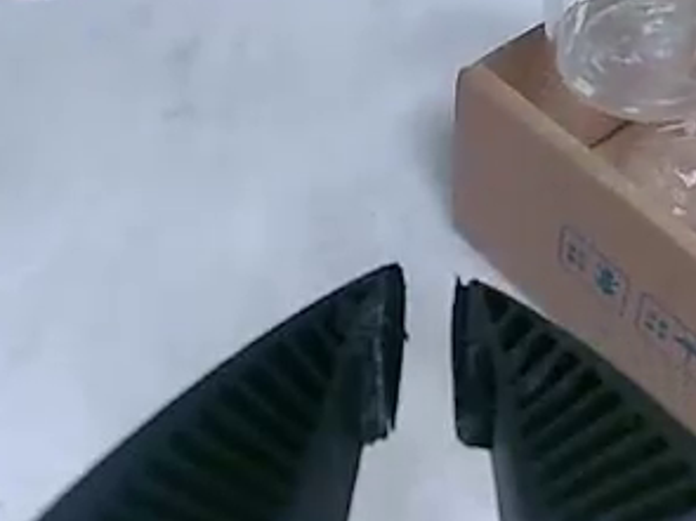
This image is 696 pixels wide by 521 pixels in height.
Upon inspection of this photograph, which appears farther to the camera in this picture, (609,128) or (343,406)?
(609,128)

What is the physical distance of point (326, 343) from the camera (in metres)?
0.126

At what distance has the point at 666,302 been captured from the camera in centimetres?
18.8

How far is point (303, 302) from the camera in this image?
0.241 meters

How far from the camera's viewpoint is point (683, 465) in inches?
3.97

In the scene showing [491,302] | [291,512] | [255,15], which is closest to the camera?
[291,512]

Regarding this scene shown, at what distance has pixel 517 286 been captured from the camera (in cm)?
23.6

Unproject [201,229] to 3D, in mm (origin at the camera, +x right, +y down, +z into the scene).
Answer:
(-34, -7, 257)

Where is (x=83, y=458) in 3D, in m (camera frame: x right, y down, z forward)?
(-0.051, 0.038, 0.222)

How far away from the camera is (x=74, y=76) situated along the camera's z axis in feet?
0.963

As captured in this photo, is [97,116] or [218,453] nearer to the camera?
[218,453]

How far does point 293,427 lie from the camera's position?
10.9 centimetres

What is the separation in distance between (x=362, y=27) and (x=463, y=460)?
139 mm

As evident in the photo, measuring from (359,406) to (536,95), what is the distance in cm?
12.8

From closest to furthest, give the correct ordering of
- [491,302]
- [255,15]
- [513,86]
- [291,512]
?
[291,512] → [491,302] → [513,86] → [255,15]

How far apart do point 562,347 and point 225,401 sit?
4.0cm

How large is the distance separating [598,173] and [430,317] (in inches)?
2.47

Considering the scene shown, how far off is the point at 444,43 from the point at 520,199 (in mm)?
96

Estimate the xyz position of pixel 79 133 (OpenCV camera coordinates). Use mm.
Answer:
(-68, -33, 280)

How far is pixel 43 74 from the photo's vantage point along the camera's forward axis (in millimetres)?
295

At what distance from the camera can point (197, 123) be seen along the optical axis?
28.0cm

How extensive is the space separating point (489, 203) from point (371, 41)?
0.296 ft
